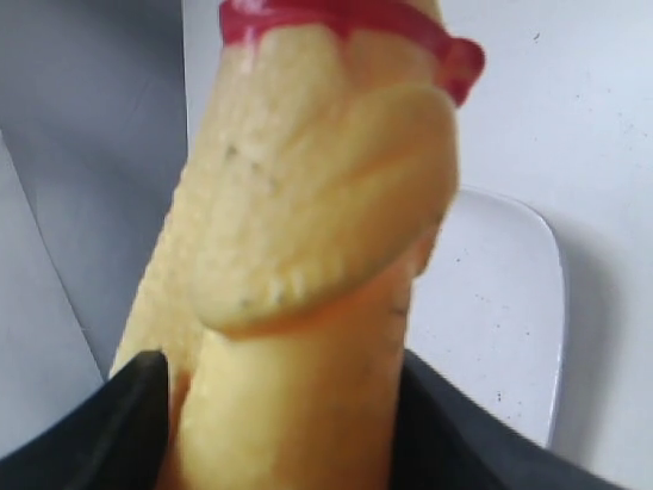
From the gripper's fingertips, is the plate @ (498,310) at most 0.091 m away in a straight line?
No.

Which side of the plate @ (498,310) is the chicken @ (308,239) on in the image, left or right?
Left.

Look at the chicken @ (308,239). Is the plate @ (498,310) closer to the camera than that, or farther?
Farther.

